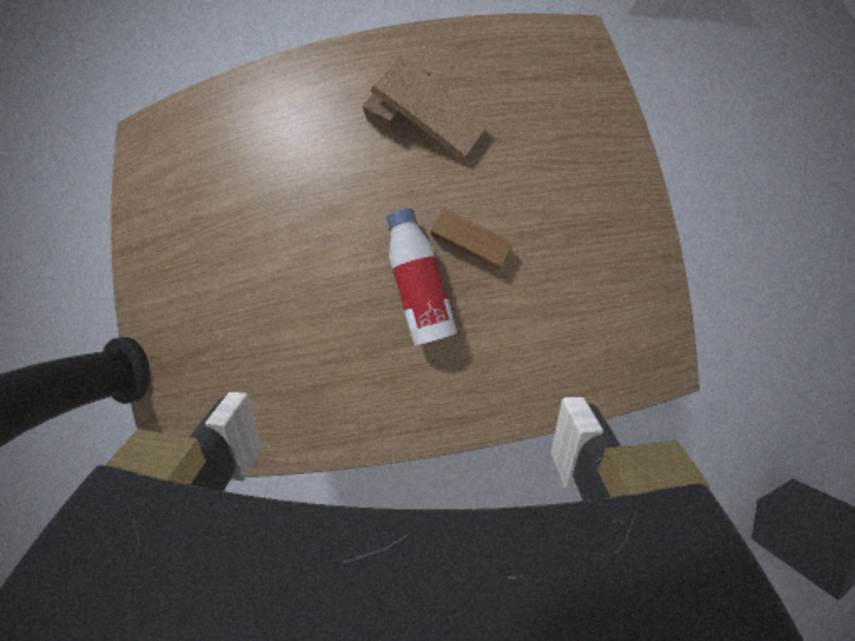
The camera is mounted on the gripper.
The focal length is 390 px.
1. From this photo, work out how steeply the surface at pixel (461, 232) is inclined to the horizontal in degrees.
1°
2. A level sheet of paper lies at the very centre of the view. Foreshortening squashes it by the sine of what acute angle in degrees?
89°
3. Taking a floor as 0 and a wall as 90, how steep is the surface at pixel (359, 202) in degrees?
0°
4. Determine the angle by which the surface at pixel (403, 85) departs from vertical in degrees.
66°
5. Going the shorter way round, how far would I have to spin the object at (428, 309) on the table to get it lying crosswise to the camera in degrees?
74°
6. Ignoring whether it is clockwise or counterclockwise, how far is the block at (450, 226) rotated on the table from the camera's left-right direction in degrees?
27°
